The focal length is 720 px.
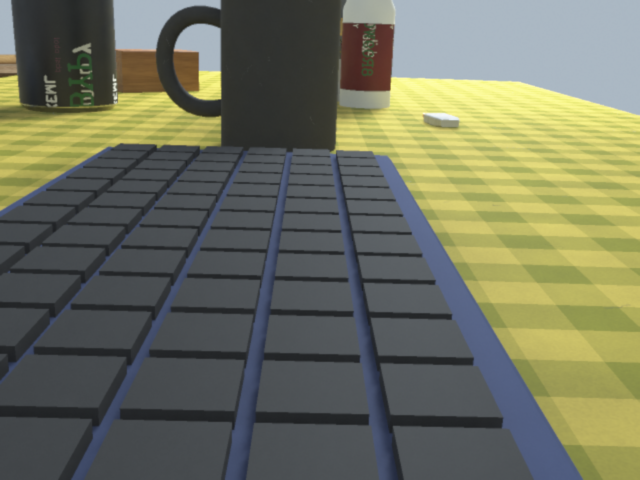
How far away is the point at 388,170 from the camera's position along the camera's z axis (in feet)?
0.95

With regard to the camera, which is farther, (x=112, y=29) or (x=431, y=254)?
(x=112, y=29)

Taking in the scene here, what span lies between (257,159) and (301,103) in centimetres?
11.0

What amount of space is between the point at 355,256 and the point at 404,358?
0.06 m

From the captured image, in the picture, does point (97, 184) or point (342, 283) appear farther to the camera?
point (97, 184)

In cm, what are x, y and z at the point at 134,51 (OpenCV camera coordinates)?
(-18.0, -18.3, 69.5)

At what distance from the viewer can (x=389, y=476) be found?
0.09 metres

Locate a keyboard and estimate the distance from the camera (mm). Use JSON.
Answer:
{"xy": [222, 338], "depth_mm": 123}

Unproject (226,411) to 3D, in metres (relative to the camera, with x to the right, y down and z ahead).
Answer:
(-0.013, 0.024, 0.100)

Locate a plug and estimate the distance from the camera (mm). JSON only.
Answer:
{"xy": [441, 120], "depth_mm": 528}

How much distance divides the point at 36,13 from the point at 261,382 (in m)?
0.49

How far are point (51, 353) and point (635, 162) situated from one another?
1.239 ft

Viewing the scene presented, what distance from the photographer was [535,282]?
0.681ft

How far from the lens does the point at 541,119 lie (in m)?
0.61

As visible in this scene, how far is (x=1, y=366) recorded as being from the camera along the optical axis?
11.3 cm

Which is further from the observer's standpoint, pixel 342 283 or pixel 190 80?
pixel 190 80

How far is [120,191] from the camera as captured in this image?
0.23 m

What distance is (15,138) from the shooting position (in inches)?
16.54

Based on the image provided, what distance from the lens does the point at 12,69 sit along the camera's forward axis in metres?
1.85
